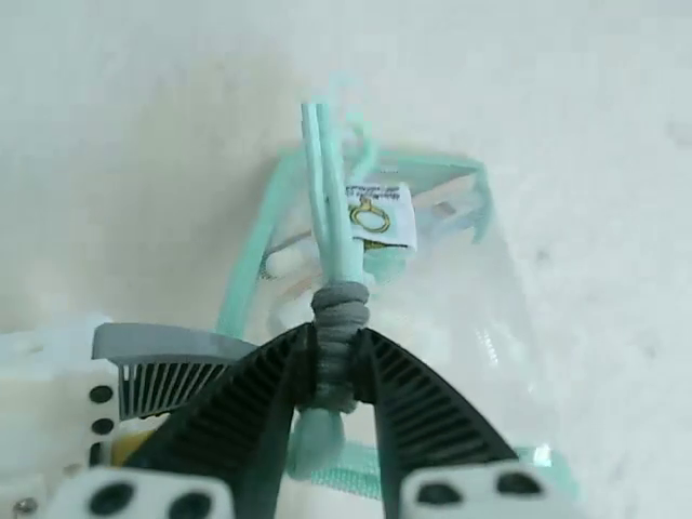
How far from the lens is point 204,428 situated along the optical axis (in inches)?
3.49

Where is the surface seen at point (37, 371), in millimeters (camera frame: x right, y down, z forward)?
(-83, 29, 127)

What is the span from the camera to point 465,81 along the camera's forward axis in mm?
297

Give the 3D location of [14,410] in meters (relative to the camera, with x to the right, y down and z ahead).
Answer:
(-0.088, 0.039, 0.125)

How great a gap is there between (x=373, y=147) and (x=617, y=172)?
0.149 metres

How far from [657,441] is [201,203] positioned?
0.994 ft

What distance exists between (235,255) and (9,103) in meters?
0.164

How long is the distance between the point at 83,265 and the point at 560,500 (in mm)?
290

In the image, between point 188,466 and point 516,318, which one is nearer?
point 188,466

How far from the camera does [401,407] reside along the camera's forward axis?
0.325 ft

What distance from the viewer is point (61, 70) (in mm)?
293

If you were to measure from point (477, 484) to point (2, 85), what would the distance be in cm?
34.7

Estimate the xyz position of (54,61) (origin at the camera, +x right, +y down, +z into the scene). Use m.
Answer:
(-0.181, -0.120, 0.293)

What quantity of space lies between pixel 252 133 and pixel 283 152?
0.87 inches

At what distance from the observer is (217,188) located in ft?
0.959

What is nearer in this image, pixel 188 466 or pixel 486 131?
pixel 188 466

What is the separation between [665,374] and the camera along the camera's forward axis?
0.289 metres

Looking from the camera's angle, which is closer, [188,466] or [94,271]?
[188,466]

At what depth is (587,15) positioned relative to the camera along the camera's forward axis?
30.0cm

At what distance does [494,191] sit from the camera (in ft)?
0.967

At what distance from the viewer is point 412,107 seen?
0.972 ft
